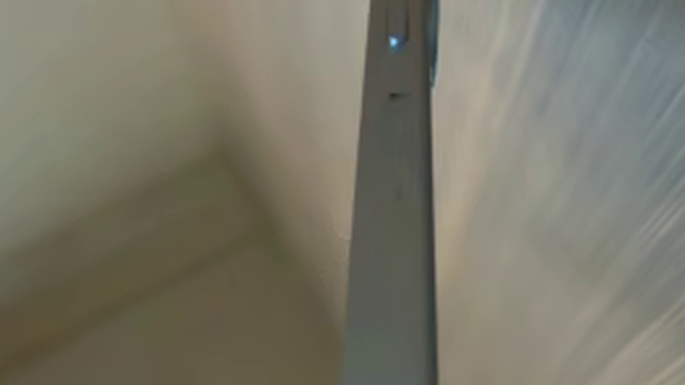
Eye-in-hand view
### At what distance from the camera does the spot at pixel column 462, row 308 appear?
44.3 cm

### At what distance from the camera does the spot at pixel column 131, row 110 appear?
85.6 cm

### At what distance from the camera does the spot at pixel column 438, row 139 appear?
35.4 cm

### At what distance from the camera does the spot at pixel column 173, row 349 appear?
90.9 cm

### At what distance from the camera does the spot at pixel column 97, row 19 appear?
72.5 cm

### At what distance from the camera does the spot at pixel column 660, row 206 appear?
22.5 cm

